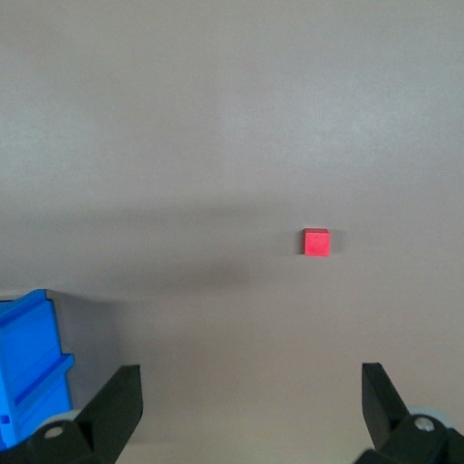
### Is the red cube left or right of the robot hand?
right

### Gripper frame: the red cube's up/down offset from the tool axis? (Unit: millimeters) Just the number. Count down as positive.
-10

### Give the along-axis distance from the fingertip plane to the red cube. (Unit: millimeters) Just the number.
387

